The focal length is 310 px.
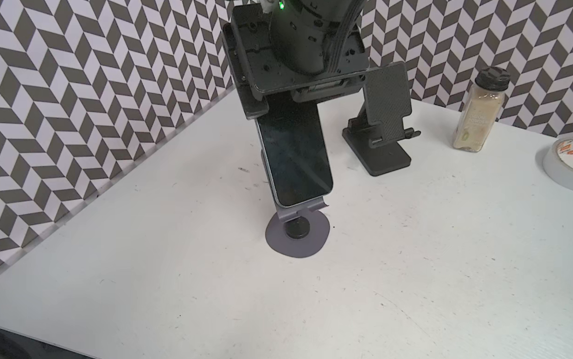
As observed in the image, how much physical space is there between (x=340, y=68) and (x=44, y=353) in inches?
11.98

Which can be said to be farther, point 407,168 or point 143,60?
point 143,60

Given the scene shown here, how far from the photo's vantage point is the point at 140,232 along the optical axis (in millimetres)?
431

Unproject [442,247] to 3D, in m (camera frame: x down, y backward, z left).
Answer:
(0.080, -0.375, -0.195)

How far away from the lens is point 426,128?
547mm

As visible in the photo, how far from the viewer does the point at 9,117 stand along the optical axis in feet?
1.35

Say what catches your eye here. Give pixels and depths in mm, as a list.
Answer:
- round-footed stand [318, 238]: 398 mm

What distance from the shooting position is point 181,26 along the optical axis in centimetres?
59.2

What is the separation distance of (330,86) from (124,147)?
40.9cm

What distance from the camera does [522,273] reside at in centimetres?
34.3

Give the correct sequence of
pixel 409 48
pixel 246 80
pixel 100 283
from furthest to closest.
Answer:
pixel 409 48 > pixel 100 283 > pixel 246 80

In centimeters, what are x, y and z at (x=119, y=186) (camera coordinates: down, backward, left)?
(1.6, -49.9, 25.8)

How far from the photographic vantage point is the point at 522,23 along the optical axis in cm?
53.0

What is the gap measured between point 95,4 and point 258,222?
0.35m

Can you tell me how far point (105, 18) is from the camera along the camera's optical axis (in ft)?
1.59

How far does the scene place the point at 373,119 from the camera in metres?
0.45

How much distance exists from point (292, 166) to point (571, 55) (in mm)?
498

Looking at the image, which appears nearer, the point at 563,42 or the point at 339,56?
the point at 339,56
